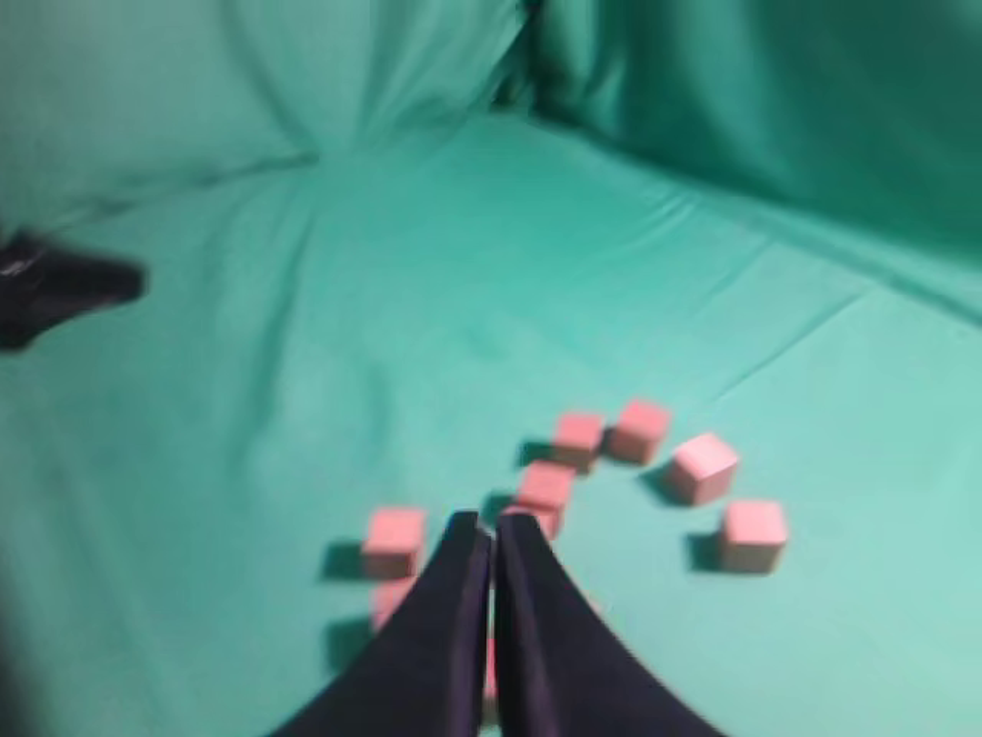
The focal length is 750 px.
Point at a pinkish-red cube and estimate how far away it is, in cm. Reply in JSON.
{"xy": [577, 438], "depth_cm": 50.6}
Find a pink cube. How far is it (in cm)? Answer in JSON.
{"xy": [755, 528], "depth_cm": 44.6}
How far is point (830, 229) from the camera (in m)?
0.804
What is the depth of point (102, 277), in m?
0.477
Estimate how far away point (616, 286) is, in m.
0.723
